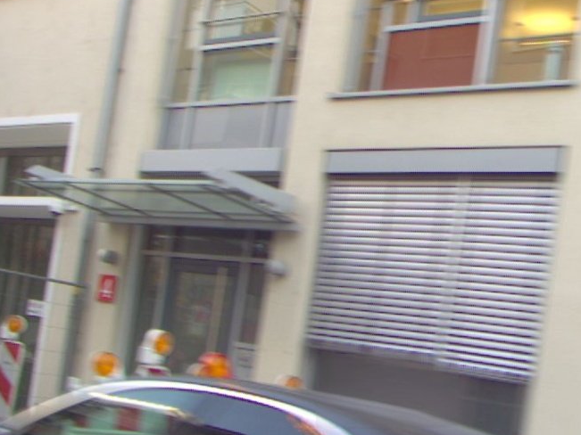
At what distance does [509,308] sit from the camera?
23.8ft

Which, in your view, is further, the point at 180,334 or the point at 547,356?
the point at 180,334

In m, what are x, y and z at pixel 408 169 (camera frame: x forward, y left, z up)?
(8.19, -1.09, 0.42)

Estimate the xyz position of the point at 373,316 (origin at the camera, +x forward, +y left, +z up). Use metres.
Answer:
(8.18, -0.77, -0.88)

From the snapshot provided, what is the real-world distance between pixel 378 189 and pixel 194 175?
2.46 meters

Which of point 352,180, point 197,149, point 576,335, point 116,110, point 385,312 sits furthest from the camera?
point 116,110

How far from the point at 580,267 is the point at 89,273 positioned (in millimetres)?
6301

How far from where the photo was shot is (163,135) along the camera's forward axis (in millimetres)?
10954

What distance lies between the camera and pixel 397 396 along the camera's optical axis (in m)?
7.97

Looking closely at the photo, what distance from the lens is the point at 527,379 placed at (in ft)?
22.8

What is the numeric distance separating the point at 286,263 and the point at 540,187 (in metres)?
2.81

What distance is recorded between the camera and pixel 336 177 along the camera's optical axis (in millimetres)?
8786

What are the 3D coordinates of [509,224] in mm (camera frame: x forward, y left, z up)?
(7409, -1865, -31)

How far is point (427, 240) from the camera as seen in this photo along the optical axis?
7944mm

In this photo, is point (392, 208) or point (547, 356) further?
point (392, 208)

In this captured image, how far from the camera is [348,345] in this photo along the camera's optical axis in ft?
27.1

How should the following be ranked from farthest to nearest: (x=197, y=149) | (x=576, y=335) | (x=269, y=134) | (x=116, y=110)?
(x=116, y=110)
(x=197, y=149)
(x=269, y=134)
(x=576, y=335)

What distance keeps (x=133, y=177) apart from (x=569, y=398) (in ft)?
19.7

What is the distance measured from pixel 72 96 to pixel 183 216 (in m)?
2.50

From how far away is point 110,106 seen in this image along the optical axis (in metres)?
11.4

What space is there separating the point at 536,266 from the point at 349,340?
2033 millimetres

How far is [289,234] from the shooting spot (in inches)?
347

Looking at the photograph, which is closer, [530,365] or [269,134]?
[530,365]
